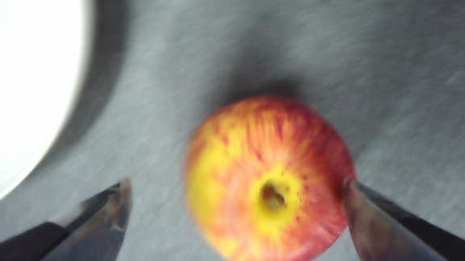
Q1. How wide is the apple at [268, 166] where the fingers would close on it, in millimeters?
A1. 65

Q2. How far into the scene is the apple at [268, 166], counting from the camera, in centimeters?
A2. 13

